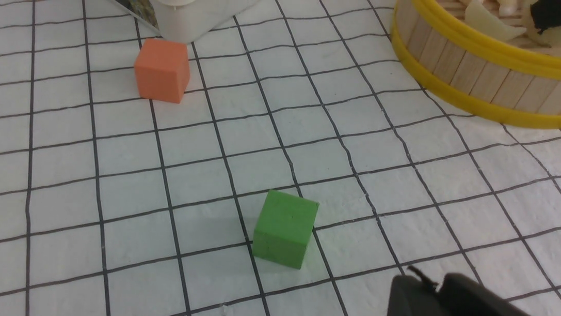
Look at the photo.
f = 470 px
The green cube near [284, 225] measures 3.4 centimetres across.
